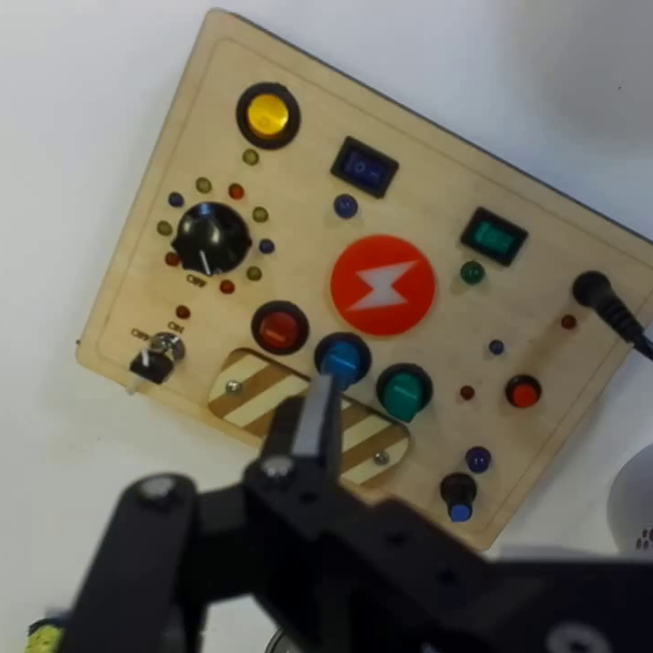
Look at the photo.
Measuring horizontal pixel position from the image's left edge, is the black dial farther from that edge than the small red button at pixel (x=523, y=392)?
no
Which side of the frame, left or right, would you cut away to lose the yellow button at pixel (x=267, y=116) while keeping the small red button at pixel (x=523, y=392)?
left
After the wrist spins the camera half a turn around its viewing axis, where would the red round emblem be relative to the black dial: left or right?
left
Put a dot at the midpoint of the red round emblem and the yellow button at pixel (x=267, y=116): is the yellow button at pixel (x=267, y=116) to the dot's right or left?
left
